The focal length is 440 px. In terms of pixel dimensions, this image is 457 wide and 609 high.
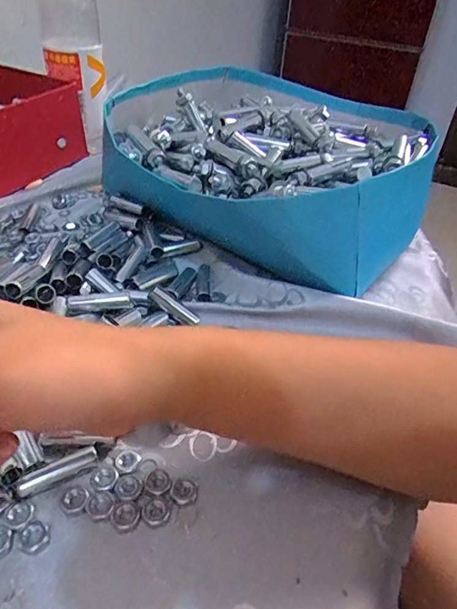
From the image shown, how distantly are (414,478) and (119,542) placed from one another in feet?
0.48

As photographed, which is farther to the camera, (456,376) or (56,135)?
(56,135)

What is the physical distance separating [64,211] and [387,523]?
367 millimetres

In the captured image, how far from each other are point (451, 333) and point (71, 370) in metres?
0.27

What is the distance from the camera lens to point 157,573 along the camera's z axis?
200 millimetres

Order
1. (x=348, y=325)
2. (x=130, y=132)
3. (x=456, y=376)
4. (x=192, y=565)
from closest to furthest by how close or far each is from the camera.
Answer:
(x=192, y=565), (x=456, y=376), (x=348, y=325), (x=130, y=132)

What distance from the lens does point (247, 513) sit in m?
0.22

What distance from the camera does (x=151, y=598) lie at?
0.19 m

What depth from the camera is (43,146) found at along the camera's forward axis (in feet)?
1.53

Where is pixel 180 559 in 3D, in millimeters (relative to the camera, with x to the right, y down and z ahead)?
(-22, 117, 205)

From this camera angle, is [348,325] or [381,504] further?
[348,325]

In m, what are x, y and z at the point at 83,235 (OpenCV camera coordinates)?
(-0.126, -0.060, 0.385)

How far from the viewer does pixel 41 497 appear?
218mm

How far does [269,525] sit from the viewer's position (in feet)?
0.72

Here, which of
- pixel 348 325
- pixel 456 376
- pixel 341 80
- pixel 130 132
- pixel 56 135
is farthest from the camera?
pixel 341 80

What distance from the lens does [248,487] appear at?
234 millimetres

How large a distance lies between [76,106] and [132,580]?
44.7 centimetres

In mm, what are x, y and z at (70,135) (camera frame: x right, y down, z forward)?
(-170, -181, 477)

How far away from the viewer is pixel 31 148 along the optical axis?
45.9 cm

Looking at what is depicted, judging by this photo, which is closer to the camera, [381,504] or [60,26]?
[381,504]

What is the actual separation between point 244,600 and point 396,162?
312 mm

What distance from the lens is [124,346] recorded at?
171 millimetres

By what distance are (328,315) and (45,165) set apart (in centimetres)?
34.5
